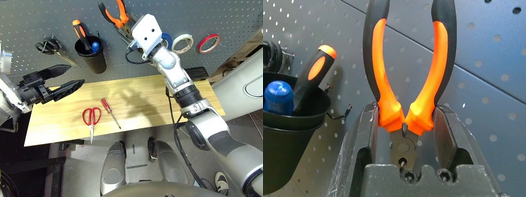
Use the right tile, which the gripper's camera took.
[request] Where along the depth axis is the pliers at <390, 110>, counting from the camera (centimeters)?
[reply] 11.3 centimeters.
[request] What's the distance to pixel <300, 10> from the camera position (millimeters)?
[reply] 268 millimeters.
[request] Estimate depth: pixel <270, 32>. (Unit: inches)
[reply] 12.2 inches.
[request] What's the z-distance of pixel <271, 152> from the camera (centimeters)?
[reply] 14.8 centimeters.
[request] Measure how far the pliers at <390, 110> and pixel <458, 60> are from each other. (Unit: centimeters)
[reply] 9.2 centimeters.
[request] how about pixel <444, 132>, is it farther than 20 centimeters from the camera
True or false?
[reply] False.
